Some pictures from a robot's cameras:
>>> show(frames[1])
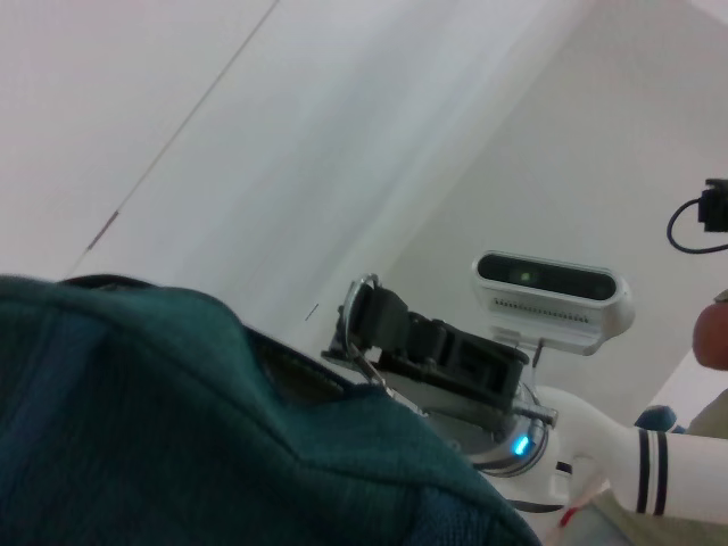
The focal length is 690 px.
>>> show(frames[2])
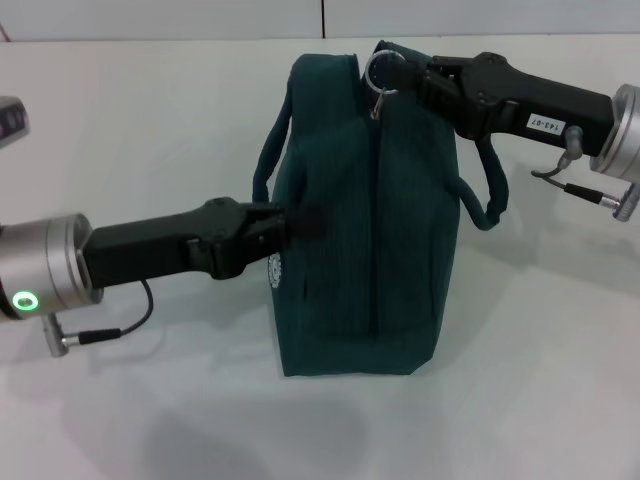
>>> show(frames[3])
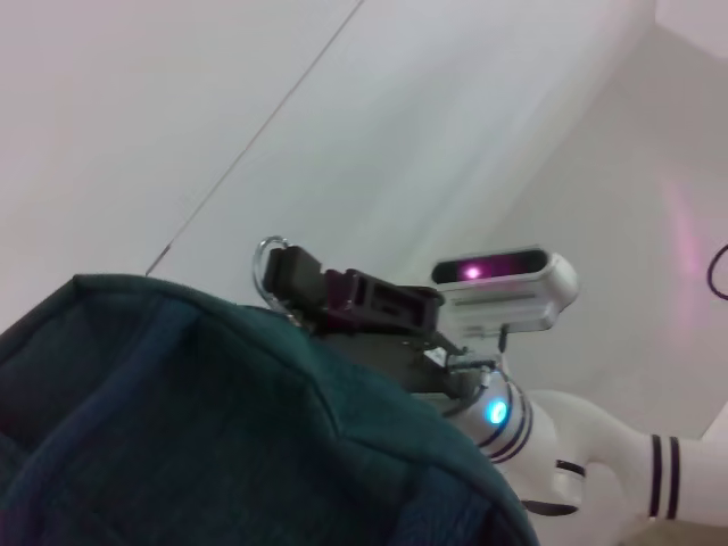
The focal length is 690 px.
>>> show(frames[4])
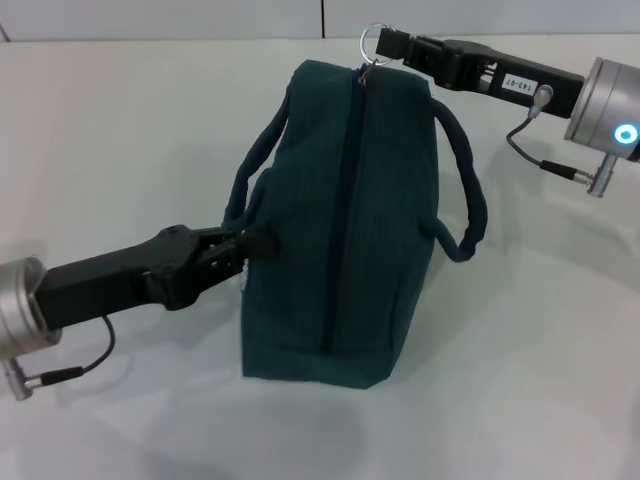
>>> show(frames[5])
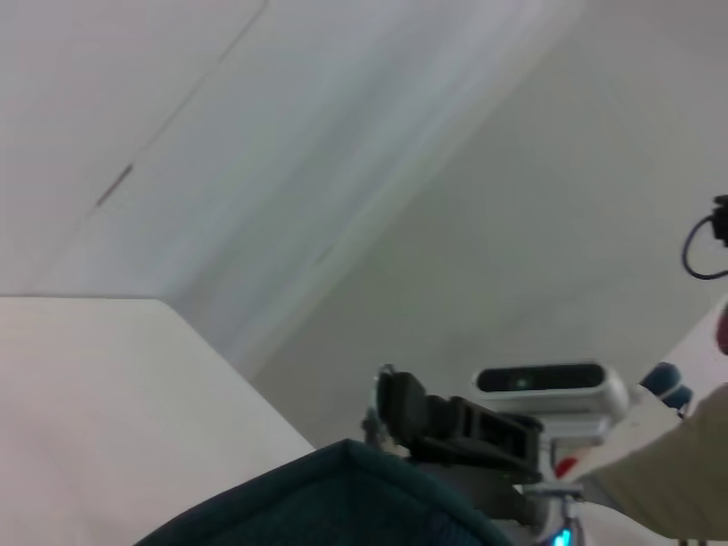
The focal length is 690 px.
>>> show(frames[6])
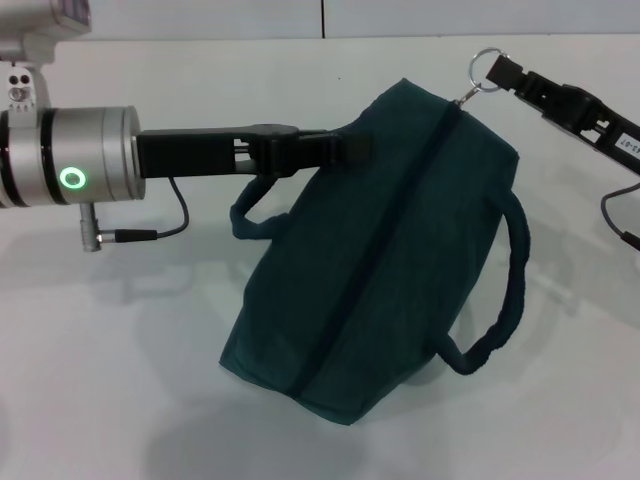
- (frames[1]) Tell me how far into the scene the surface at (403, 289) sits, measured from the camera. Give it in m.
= 1.67
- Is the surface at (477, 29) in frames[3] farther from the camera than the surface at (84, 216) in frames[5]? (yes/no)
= yes
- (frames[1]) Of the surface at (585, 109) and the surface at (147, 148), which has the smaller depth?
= surface at (147, 148)
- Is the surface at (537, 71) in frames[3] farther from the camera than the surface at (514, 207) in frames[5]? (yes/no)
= no
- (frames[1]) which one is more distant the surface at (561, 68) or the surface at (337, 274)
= surface at (561, 68)
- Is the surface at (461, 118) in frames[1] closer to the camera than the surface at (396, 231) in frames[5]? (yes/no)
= yes
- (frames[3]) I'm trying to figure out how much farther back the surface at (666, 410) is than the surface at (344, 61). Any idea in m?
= 0.87
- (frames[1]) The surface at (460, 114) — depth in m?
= 1.30
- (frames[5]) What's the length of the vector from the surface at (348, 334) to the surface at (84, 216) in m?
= 1.11
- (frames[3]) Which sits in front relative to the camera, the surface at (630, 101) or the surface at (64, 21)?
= surface at (64, 21)
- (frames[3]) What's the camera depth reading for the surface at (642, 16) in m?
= 1.57
